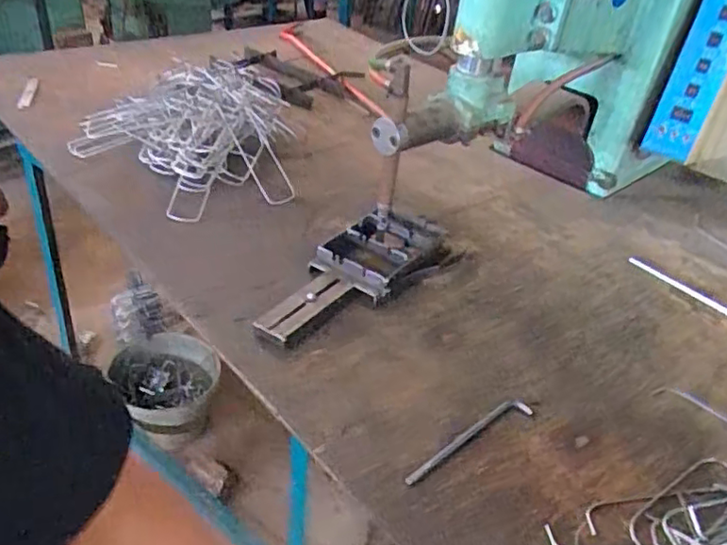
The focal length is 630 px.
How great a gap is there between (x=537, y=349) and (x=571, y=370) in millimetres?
59

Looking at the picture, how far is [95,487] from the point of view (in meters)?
0.358

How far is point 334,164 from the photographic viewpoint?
1346 mm

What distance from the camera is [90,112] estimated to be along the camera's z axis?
144.8cm

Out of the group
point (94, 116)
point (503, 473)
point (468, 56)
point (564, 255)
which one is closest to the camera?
point (503, 473)

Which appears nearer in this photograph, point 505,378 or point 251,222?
point 505,378

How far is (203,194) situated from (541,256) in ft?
2.141

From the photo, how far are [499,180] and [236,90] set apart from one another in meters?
0.593

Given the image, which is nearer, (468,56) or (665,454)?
(665,454)

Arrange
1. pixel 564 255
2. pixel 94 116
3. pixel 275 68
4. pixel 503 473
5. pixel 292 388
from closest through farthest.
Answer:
pixel 503 473, pixel 292 388, pixel 564 255, pixel 94 116, pixel 275 68

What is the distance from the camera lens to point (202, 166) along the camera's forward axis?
124.8 cm

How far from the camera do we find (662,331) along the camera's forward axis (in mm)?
994

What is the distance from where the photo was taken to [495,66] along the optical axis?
1.043m

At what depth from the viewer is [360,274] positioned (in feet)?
3.280

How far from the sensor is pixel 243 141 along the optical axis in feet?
4.351

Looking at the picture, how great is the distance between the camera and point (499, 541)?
2.227 feet

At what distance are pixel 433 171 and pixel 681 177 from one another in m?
0.539

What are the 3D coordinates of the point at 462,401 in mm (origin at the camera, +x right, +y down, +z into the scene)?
(131, 171, 843)

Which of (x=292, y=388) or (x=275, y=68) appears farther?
(x=275, y=68)

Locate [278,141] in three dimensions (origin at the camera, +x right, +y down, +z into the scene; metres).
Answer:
(-0.180, -0.276, 1.329)

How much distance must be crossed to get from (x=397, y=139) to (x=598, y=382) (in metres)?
0.470

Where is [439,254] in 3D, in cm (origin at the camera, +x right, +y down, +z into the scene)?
(13.3, -3.2, 110.2)

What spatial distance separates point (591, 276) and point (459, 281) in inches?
9.15
